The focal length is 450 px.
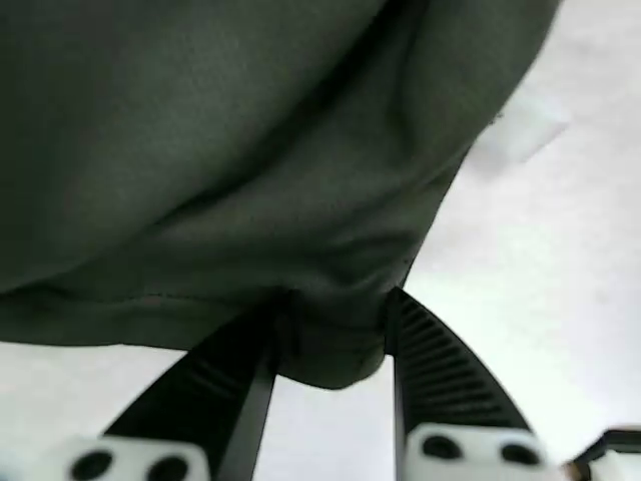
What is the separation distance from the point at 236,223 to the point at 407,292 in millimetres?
55

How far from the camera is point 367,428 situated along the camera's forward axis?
0.16m

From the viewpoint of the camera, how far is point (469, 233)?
0.12 metres

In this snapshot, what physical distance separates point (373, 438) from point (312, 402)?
2.8 centimetres

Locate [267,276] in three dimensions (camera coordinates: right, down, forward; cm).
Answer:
(-1.4, 1.0, 11.9)

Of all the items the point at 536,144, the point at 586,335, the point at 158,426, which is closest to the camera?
the point at 158,426

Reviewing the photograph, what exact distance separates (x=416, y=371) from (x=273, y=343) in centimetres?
3.7

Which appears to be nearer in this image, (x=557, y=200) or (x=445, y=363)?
(x=445, y=363)

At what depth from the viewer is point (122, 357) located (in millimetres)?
136

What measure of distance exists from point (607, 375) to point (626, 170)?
0.07 metres

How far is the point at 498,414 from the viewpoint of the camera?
8.4 cm

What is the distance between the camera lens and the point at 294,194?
104 millimetres

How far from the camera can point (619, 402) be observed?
0.16 m

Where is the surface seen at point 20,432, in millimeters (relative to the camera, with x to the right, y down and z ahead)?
(-98, 64, 148)

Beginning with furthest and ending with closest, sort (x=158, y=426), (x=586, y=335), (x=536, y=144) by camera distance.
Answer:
(x=586, y=335)
(x=536, y=144)
(x=158, y=426)

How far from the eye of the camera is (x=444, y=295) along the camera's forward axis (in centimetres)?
13.2

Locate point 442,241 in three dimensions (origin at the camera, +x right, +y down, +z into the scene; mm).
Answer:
(33, 0, 123)

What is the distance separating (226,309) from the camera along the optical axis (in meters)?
0.12

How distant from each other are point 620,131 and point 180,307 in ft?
0.40

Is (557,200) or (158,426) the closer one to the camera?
(158,426)

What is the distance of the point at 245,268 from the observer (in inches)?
4.61

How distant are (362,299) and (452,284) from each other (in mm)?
28
